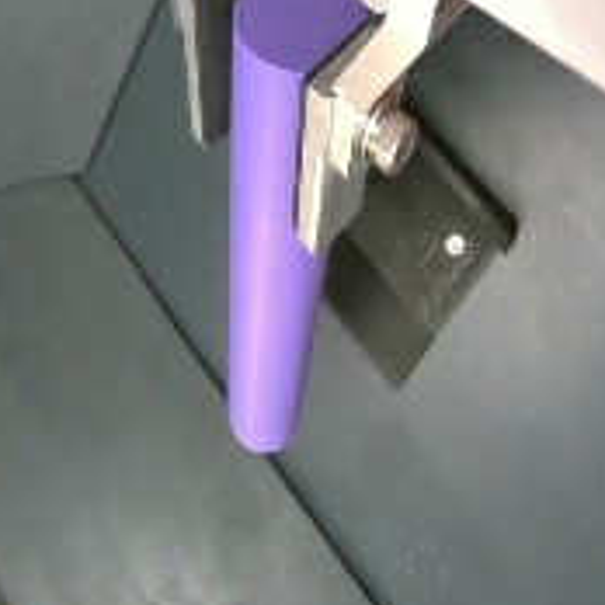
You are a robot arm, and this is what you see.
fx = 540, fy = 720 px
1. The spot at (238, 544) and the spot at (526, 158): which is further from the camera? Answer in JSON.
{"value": "spot at (238, 544)"}
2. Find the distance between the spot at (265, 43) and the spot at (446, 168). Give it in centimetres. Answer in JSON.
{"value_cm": 21}
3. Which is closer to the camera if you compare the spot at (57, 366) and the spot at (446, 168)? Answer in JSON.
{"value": "spot at (446, 168)"}
